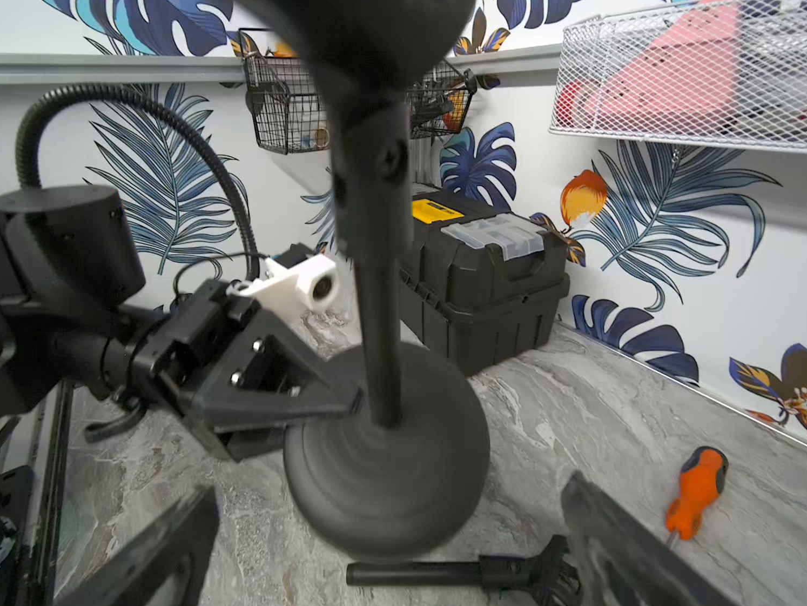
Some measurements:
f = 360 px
How much reach is still needed along the approach axis to get level with the orange-handled screwdriver? 19.1 cm
right shift needed to reach the orange-handled screwdriver? yes
